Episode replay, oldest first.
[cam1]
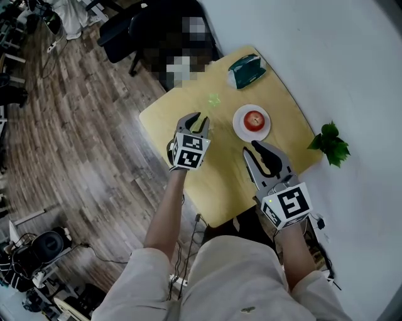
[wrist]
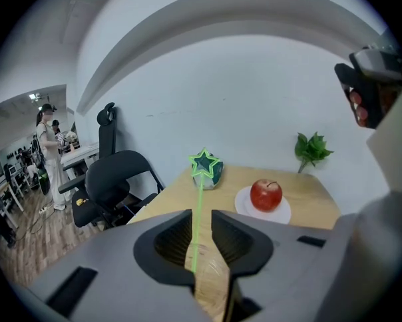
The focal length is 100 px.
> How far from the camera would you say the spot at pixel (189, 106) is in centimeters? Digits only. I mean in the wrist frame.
45.6
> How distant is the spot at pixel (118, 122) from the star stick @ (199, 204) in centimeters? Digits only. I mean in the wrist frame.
100.7
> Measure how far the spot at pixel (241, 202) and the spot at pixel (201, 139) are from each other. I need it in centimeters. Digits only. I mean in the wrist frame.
35.1
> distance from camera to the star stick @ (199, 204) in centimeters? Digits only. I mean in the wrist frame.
28.7
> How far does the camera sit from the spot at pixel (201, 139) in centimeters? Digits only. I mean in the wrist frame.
50.4
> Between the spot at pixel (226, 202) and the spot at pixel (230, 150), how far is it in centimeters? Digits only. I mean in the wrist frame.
25.9
